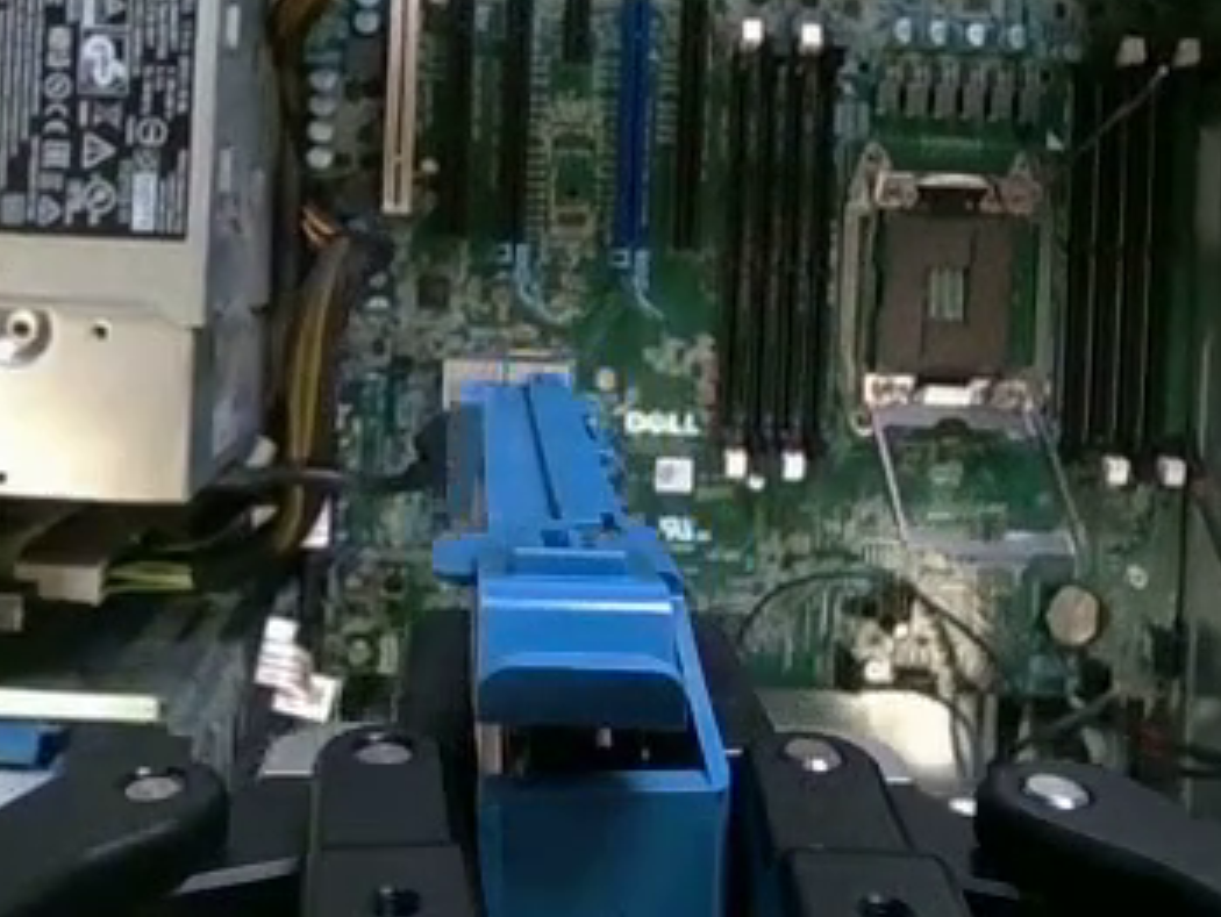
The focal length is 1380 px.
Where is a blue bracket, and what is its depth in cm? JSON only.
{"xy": [605, 793], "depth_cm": 11.0}
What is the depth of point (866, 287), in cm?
49.3
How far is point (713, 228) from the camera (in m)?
0.492
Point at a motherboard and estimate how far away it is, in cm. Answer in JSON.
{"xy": [790, 155], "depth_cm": 49.0}
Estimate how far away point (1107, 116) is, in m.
0.494
